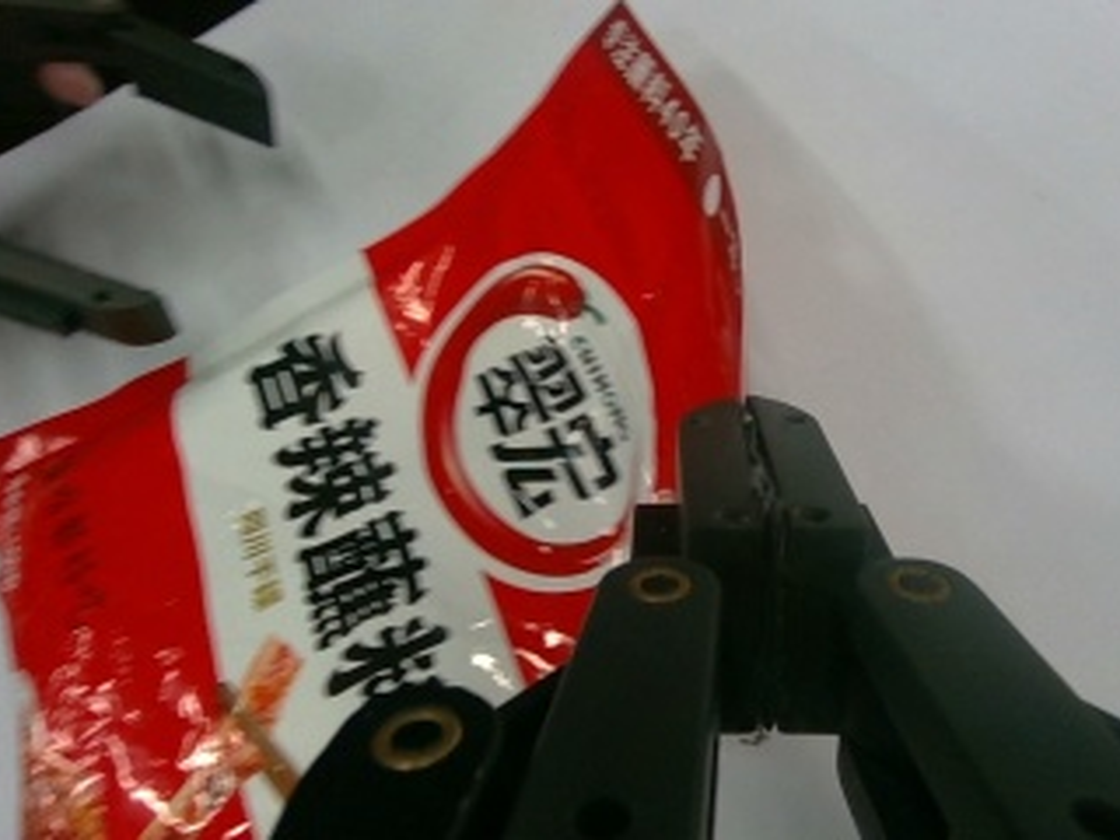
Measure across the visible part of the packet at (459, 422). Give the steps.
Physical size ≈ 18.7 cm
Edges: (26, 717), (736, 235)
Size in pixels = √((736 − 26)² + (717 − 235)²) = 858 px
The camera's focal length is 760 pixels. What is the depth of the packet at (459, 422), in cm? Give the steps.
Distance = focal length × physical size / size in pixels = 760 × 18.7 / 858 = 16.6 cm
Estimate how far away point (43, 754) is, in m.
0.159
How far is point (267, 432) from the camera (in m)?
0.187
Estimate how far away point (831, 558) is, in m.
0.081
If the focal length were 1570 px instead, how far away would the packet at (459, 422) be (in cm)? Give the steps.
Distance = focal length × physical size / size in pixels = 1570 × 18.7 / 858 = 34.2 cm
